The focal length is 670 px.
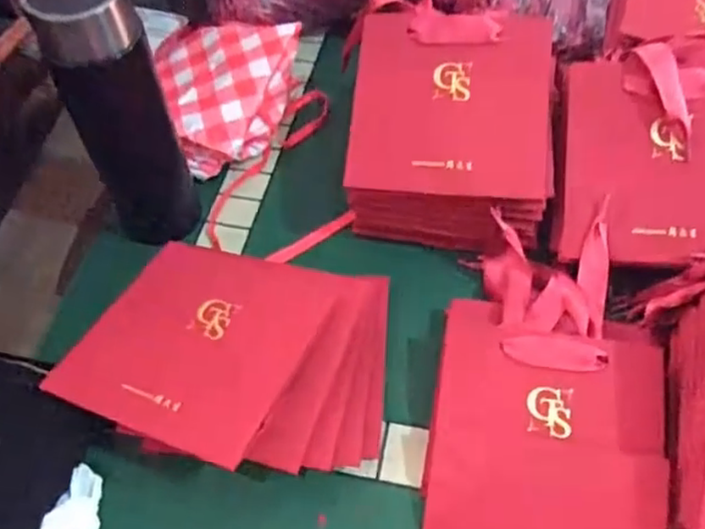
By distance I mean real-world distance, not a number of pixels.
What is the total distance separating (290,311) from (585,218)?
8.73 inches

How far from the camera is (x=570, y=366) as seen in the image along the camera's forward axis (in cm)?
43.1

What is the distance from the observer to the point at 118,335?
432 millimetres

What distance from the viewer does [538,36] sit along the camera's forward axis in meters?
0.50

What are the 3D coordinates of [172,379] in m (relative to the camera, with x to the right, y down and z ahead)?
(-0.110, 0.070, 0.412)

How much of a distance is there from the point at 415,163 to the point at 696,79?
0.20m

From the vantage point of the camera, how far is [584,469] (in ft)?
1.34

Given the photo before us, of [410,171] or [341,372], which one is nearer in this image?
[341,372]

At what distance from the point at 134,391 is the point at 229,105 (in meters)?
0.27

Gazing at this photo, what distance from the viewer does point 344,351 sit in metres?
0.44

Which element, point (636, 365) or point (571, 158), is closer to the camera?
point (636, 365)

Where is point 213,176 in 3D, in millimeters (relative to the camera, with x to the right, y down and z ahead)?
(-118, -74, 569)

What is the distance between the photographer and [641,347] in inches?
17.09

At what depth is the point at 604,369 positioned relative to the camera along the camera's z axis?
1.399 feet

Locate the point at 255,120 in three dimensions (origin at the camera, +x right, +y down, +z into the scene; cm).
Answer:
(-8.4, -12.4, 58.0)

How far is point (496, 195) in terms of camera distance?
46.7 cm

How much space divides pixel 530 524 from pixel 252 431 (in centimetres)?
17.7

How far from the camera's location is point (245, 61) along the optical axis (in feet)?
1.93

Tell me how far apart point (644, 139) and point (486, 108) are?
11.3cm

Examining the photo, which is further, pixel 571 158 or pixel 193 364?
pixel 571 158

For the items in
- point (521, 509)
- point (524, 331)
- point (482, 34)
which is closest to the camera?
point (521, 509)

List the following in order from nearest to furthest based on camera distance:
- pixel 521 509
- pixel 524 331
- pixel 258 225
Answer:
pixel 521 509 → pixel 524 331 → pixel 258 225

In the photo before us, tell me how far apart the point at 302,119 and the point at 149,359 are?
29.0cm
